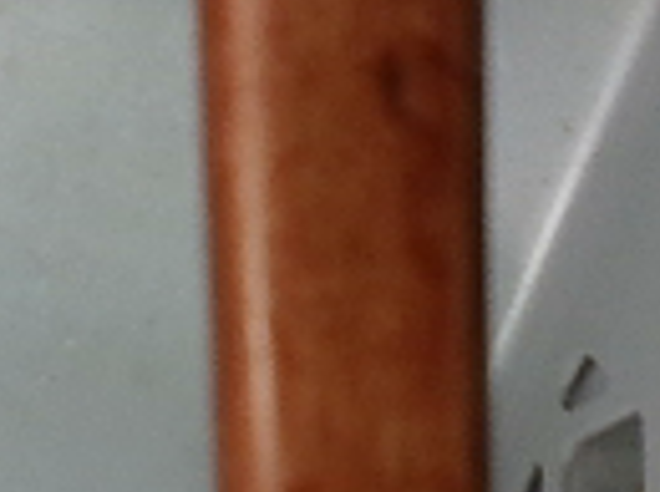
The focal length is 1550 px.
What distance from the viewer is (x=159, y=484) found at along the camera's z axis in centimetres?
23.0

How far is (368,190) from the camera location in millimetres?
74

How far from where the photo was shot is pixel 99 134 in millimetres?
209

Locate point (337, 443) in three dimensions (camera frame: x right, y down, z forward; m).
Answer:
(0.000, 0.010, 0.076)

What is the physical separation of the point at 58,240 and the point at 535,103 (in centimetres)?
6.9

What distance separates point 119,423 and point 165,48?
0.185 feet

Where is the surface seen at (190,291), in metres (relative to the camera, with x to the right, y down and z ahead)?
(-0.020, 0.007, 0.220)

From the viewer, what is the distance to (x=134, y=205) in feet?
0.700

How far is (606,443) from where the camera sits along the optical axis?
20.8cm

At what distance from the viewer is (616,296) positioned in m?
0.212

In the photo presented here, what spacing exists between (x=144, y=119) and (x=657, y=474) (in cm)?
8.1

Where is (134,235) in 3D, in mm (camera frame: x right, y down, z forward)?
(-27, -1, 215)

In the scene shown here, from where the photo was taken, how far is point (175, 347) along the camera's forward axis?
0.223 metres

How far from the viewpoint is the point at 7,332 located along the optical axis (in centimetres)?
21.6

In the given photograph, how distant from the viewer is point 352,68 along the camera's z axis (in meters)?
0.073

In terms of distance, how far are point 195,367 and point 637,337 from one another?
0.063 meters

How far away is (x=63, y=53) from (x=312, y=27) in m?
0.136
